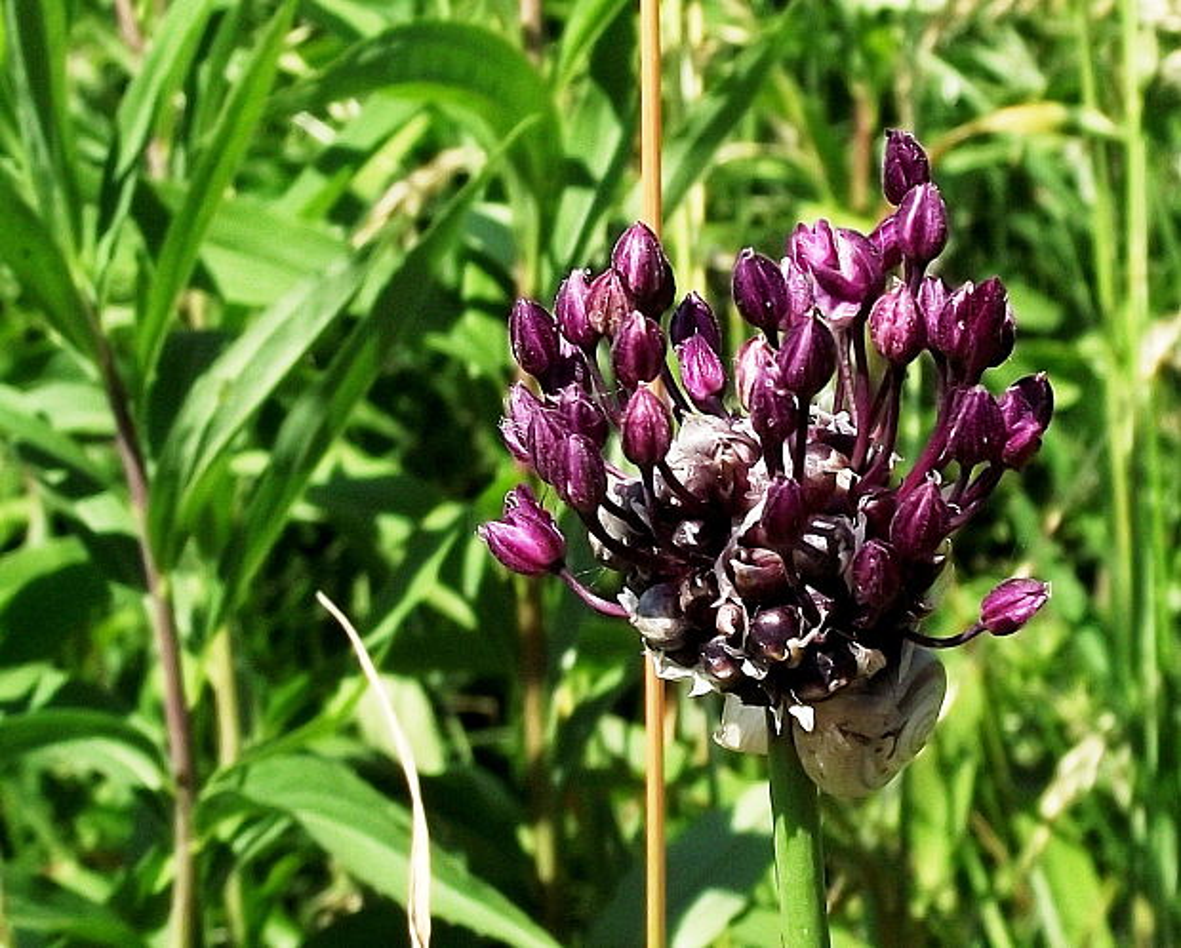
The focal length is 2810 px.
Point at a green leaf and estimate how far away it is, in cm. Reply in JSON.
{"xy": [343, 389], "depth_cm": 27.7}
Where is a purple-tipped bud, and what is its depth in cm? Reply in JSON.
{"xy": [837, 267], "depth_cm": 20.5}
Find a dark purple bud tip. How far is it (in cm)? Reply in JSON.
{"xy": [1025, 417], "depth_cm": 20.4}
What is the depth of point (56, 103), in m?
0.274
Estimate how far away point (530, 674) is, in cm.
32.1
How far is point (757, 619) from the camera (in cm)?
19.6
